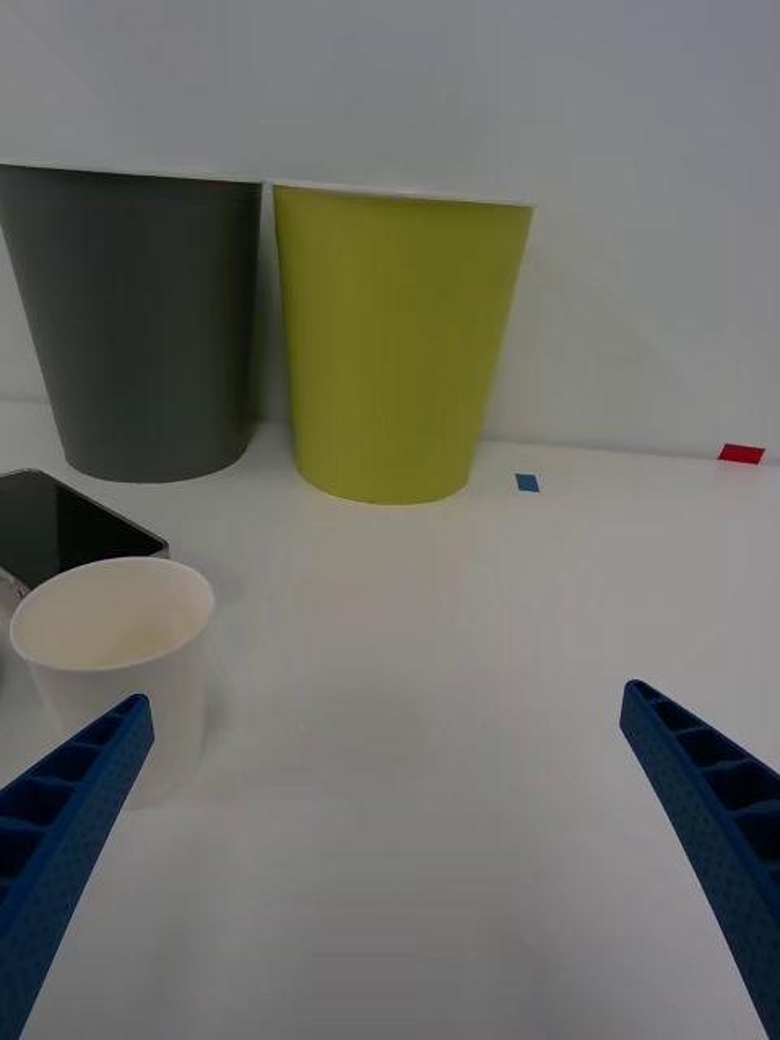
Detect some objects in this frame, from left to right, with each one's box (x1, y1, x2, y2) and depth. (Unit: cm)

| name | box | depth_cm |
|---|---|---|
| black smartphone | [0, 470, 169, 596] | 37.4 |
| dark gray bucket | [0, 166, 260, 481] | 43.7 |
| white paper cup | [10, 557, 214, 806] | 27.2 |
| yellow-green bucket | [275, 187, 531, 504] | 43.5 |
| blue tape piece | [515, 473, 540, 492] | 58.3 |
| red tape piece | [718, 444, 765, 465] | 66.8 |

